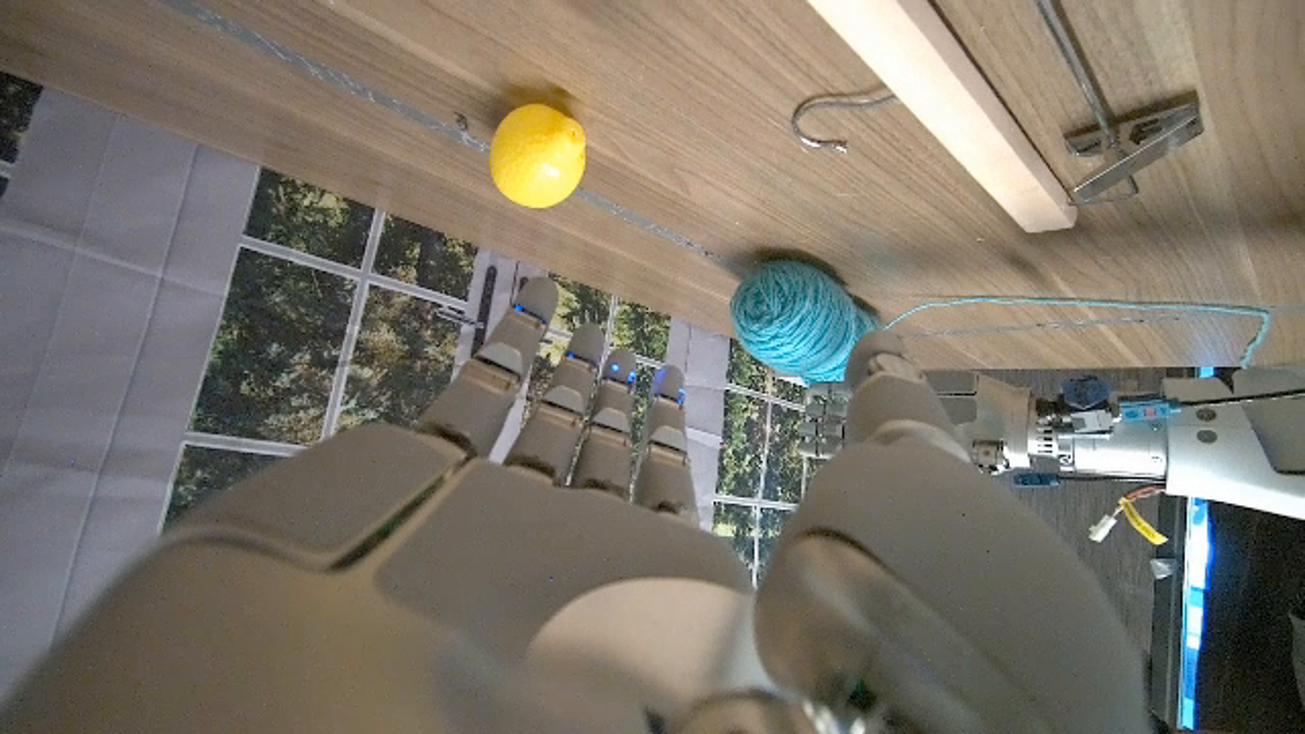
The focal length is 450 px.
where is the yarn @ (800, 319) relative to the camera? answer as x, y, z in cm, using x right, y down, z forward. (13.8, -5.9, 44.7)
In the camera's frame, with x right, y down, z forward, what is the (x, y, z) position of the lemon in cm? (-8.1, -14.2, 29.8)
